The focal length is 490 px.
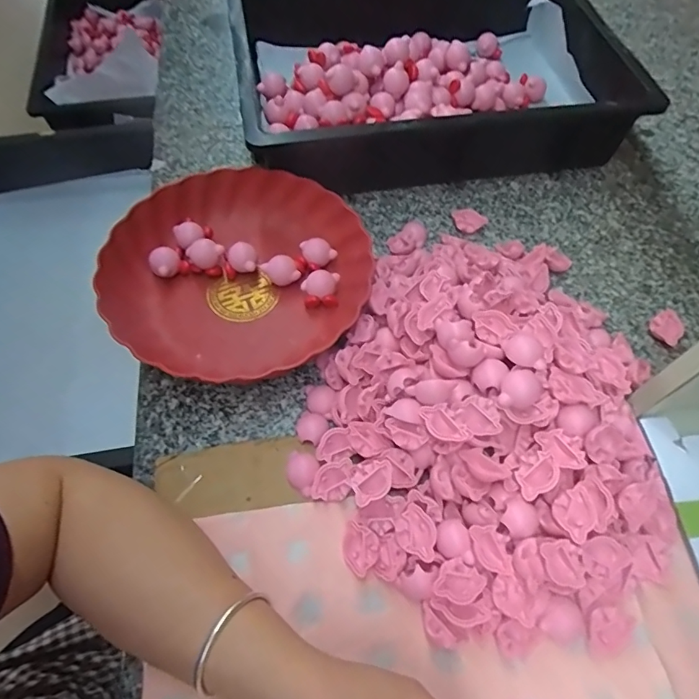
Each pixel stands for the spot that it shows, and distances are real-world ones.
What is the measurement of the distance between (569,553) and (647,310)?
0.919 feet

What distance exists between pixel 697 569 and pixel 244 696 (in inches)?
12.65

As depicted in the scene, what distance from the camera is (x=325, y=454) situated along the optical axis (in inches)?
15.26

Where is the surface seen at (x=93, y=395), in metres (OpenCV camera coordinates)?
(-0.457, 0.081, 0.881)

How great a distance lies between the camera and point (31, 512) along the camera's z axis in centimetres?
30.2

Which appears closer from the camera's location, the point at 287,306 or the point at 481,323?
the point at 481,323

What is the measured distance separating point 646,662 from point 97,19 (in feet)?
4.41

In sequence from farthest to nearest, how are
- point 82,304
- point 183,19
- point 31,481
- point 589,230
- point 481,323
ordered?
point 82,304 > point 183,19 > point 589,230 > point 481,323 > point 31,481

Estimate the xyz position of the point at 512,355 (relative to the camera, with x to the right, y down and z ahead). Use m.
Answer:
(0.125, 0.004, 0.377)

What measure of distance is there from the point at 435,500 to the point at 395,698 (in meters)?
0.13

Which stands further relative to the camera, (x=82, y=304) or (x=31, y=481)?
(x=82, y=304)

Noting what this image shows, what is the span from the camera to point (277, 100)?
0.53 meters

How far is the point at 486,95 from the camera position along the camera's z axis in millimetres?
577

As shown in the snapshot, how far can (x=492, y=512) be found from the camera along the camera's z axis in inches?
13.75

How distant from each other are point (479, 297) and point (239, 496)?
0.820 ft

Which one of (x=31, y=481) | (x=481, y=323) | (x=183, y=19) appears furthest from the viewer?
(x=183, y=19)

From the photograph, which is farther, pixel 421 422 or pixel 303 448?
pixel 303 448

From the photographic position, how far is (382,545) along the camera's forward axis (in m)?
0.36

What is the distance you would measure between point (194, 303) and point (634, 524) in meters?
0.41

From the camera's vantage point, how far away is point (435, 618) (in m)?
0.33

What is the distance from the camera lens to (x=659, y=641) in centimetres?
34.1

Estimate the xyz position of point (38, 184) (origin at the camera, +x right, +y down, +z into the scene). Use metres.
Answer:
(-0.514, -0.272, 0.815)

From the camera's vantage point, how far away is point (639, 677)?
0.33m
